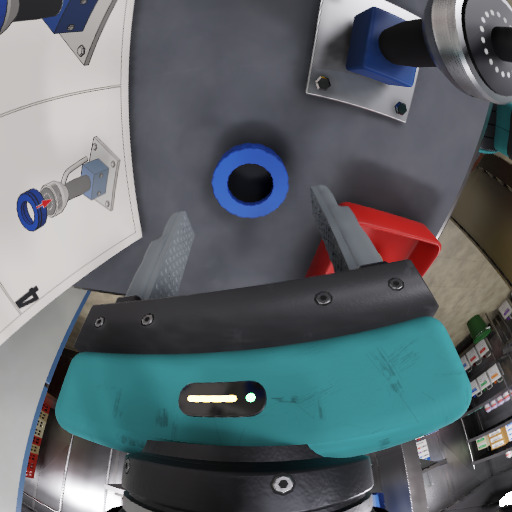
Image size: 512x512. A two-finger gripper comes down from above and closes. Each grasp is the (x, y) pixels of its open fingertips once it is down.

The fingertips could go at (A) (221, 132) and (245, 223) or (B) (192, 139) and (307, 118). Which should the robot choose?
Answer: A

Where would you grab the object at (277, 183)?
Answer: [[200, 178], [299, 179]]

